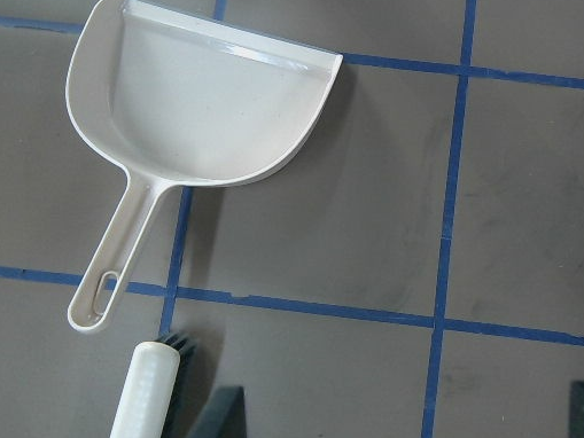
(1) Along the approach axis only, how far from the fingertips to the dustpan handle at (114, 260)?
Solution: Around 28.8 cm
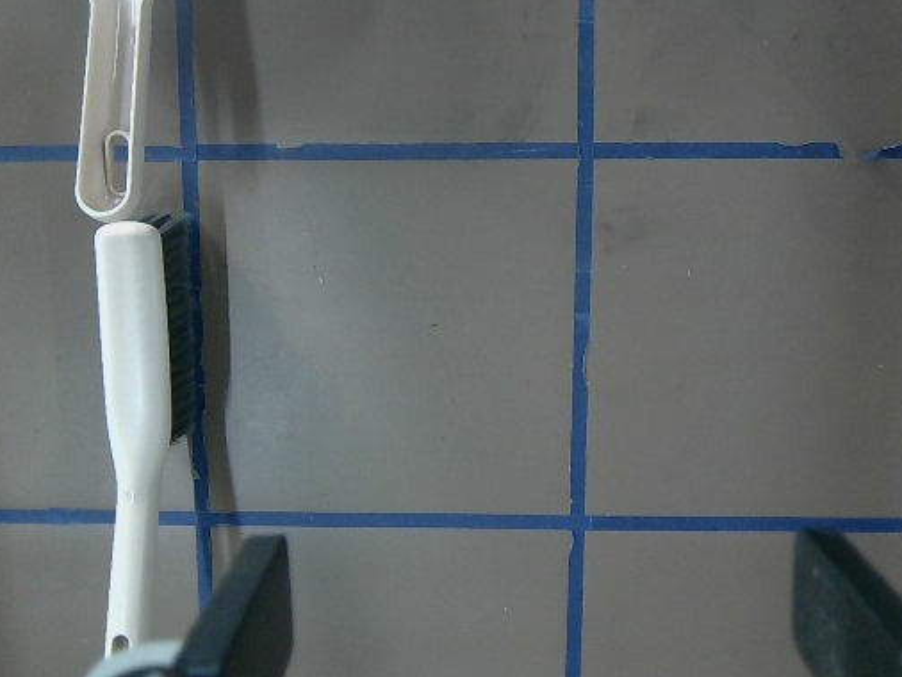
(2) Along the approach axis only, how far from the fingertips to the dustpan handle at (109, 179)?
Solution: Around 32.4 cm
